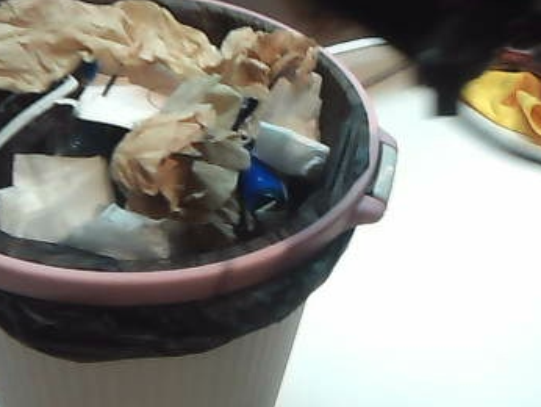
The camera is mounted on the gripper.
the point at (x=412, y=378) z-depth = 57 cm
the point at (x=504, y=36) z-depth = 24 cm
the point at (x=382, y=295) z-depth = 64 cm
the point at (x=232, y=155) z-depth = 33 cm
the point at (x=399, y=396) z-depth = 56 cm
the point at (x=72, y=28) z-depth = 39 cm
